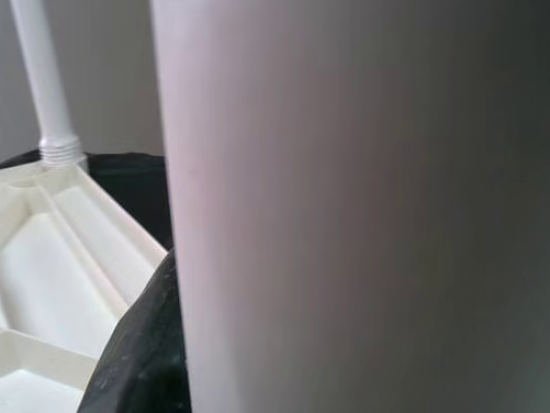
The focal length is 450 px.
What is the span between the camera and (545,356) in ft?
0.21

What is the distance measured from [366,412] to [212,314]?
0.087 feet

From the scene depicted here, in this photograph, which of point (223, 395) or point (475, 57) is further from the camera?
point (223, 395)

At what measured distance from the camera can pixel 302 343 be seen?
0.06 metres

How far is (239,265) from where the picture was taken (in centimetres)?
6.3

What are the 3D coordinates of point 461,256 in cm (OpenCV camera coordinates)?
(2.3, 0.6, 5.5)

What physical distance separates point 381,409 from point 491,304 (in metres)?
0.02

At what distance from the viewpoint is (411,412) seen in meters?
0.07

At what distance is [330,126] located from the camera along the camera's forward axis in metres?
0.05

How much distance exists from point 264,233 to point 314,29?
0.03 meters

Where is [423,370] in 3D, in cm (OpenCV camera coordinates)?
(2.1, 2.3, 6.2)

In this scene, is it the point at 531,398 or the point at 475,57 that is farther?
the point at 531,398

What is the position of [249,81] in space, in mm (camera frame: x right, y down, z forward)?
(-3, -16, 57)

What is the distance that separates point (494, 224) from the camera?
54 millimetres

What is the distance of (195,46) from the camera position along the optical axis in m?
0.06

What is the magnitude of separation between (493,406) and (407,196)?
38 mm

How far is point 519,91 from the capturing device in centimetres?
4.8

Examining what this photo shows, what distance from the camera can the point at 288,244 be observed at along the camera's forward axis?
0.194ft

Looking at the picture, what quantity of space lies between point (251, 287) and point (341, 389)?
0.02 m

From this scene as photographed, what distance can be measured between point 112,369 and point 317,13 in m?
0.06
